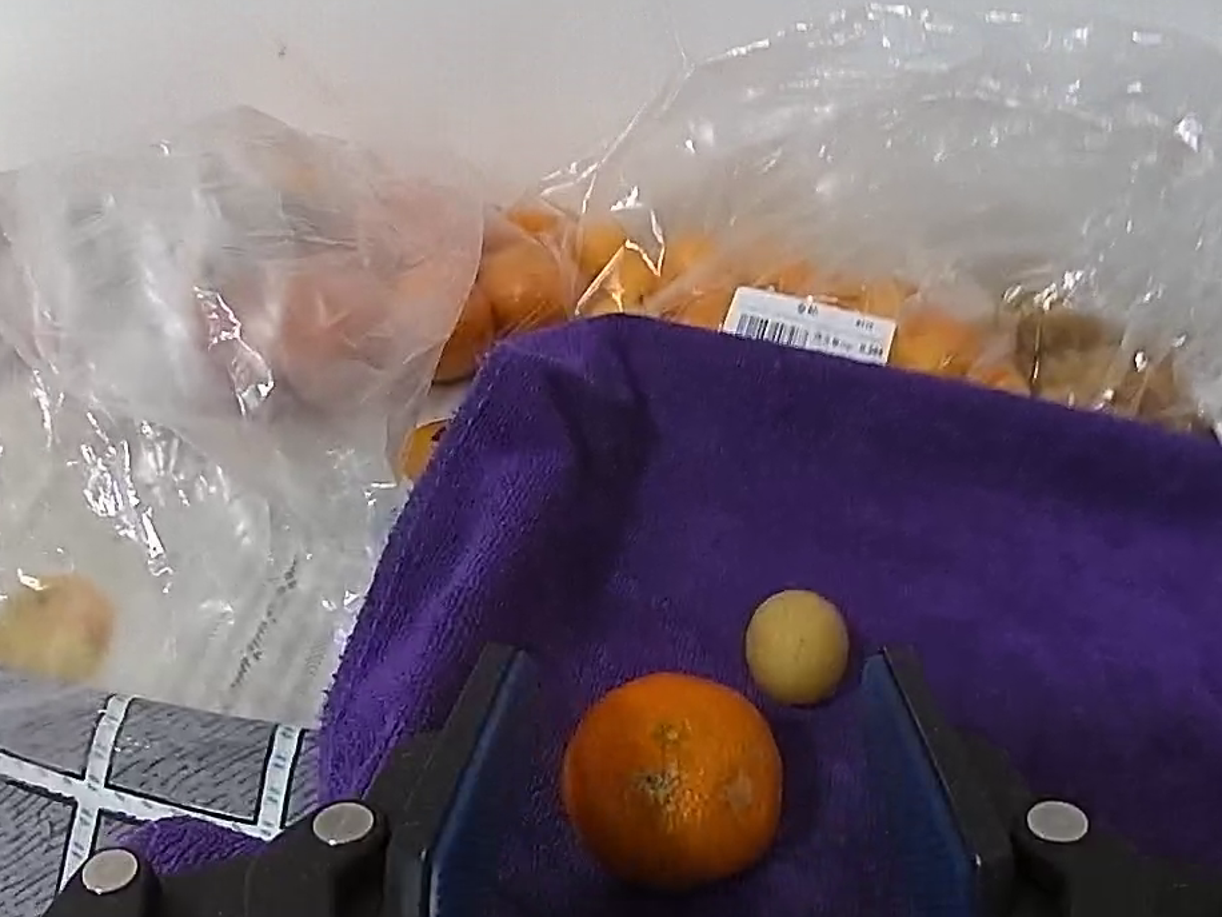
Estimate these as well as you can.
Input: If the centre marker had to be moved to sit on the purple towel @ 1146,610, should the marker go right or left?
Output: Right.
Input: Where, left or right, would the purple towel @ 1146,610 be in a left-right mirrored copy of the picture?
Output: Left.
